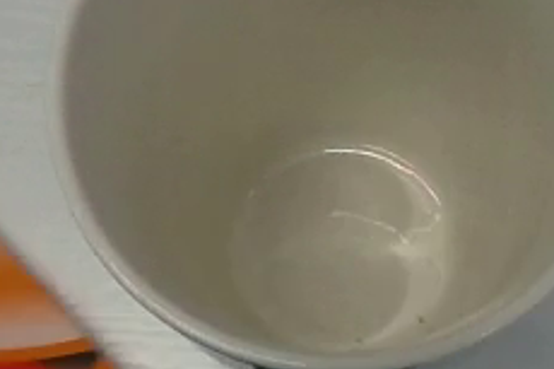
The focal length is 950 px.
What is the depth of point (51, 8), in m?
0.30
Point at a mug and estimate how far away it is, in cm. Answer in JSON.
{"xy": [343, 129], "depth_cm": 18.4}
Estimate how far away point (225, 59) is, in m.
0.16
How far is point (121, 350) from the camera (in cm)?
28.2
